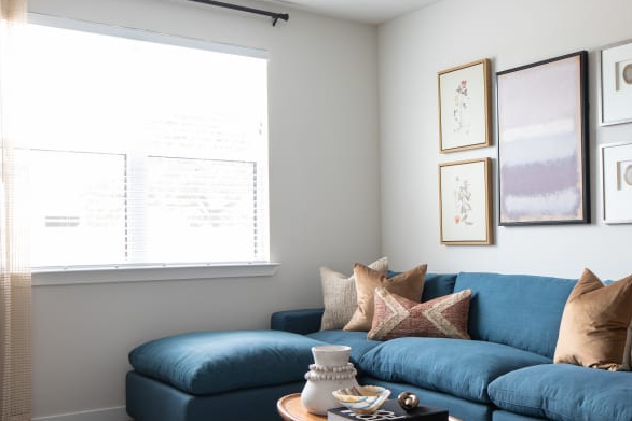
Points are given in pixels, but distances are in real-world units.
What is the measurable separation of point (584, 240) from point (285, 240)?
1989mm

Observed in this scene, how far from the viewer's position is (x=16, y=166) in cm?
406

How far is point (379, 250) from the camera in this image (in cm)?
551

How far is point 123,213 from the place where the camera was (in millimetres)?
4477

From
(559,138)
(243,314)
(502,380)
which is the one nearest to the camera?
(502,380)

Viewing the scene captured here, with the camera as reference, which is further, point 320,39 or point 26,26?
point 320,39

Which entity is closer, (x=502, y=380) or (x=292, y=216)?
(x=502, y=380)

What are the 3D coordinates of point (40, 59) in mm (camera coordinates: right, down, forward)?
(-1532, -836, 4283)

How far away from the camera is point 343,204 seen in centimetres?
533

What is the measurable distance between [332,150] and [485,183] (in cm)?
121

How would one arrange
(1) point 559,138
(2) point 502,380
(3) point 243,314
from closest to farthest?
(2) point 502,380
(1) point 559,138
(3) point 243,314

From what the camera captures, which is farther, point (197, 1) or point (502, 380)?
point (197, 1)

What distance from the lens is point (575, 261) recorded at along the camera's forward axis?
4.04 m

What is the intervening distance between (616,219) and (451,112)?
4.72ft

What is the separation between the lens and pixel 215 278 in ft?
15.6

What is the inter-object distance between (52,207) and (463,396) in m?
2.51

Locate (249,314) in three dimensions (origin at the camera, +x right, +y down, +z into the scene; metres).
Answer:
(-0.44, 0.69, 4.88)

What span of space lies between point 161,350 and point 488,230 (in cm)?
210

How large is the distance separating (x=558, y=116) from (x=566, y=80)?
20 cm

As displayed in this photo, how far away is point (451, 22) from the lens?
492cm

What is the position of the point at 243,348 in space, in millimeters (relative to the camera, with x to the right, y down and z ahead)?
(-374, 714, 3809)

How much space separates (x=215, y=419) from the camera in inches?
141

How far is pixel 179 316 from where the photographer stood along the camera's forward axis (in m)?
4.61
